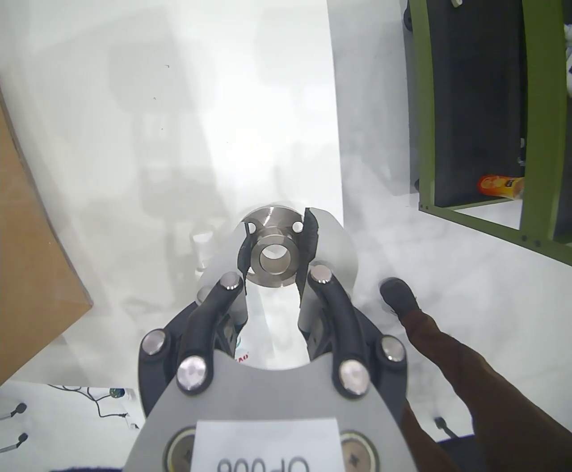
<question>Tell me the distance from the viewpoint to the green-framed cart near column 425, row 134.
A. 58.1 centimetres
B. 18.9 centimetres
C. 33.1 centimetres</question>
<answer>A</answer>
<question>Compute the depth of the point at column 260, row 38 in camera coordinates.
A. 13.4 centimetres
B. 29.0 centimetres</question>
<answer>A</answer>
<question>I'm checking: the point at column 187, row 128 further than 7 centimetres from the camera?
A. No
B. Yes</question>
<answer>B</answer>
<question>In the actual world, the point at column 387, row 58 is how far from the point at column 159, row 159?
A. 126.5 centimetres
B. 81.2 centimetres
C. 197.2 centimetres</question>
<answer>B</answer>
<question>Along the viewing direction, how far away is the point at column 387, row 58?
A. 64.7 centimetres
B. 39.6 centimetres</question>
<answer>A</answer>
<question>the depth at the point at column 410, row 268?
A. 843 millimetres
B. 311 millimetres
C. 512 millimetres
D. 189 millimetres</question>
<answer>A</answer>
